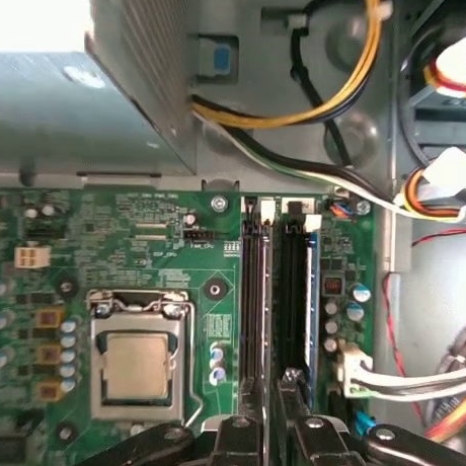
To grasp the square silver processor socket at (137, 357), the gripper must open about 3.2 centimetres.
In this image, the depth of the square silver processor socket at (137, 357) is roughly 19.8 centimetres.
The distance from the square silver processor socket at (137, 357) to the green motherboard at (40, 379) is 5.3 centimetres.
